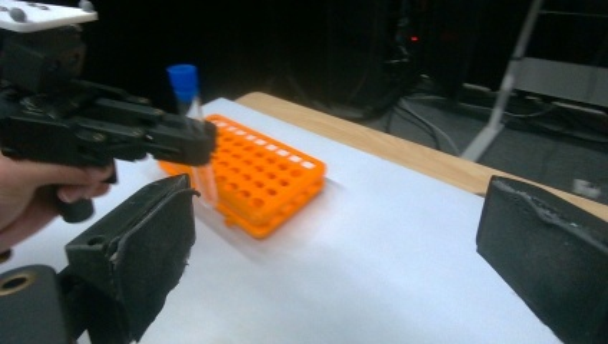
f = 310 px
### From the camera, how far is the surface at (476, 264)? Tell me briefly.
Somewhere near 0.32 meters.

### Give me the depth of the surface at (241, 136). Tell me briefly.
Roughly 0.46 meters.

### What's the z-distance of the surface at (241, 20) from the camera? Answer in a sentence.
Its depth is about 1.40 meters.

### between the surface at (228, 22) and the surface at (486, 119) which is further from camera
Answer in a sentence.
The farther one is the surface at (486, 119).

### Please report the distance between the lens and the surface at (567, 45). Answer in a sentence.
The surface at (567, 45) sits about 1.47 meters away.

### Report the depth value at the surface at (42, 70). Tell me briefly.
About 0.19 meters.

